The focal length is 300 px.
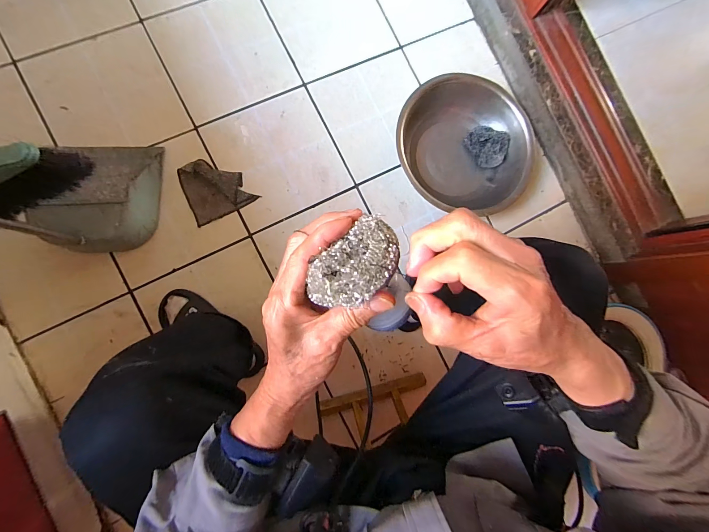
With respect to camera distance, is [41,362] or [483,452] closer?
[483,452]

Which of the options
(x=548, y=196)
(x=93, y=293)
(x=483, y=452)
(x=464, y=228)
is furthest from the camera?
(x=548, y=196)

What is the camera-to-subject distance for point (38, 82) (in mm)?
724

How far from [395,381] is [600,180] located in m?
0.790

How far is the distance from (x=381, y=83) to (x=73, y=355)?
101.4cm

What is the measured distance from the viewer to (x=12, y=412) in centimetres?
58.8

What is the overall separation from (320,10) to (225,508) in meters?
1.059

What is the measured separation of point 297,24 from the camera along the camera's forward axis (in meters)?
0.815

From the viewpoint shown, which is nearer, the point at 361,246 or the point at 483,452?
the point at 361,246

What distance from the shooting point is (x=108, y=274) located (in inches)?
33.01

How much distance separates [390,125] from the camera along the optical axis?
82.8 cm

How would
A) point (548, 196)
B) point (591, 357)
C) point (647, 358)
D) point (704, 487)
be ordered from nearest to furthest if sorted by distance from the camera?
point (591, 357) < point (704, 487) < point (647, 358) < point (548, 196)

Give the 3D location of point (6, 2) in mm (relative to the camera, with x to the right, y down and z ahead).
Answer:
(-814, -615, 713)

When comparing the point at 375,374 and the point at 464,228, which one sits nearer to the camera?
the point at 464,228

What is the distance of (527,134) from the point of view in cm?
79.7

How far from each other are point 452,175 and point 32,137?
102.4 centimetres

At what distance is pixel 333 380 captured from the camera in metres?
0.786

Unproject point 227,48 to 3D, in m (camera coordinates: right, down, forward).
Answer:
(-0.326, -0.559, 0.784)

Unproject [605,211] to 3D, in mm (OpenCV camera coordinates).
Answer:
(704, -154, 853)

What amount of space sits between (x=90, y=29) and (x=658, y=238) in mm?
1535

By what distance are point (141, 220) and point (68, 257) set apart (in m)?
0.239

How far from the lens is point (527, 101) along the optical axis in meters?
0.871

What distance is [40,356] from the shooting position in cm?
69.3
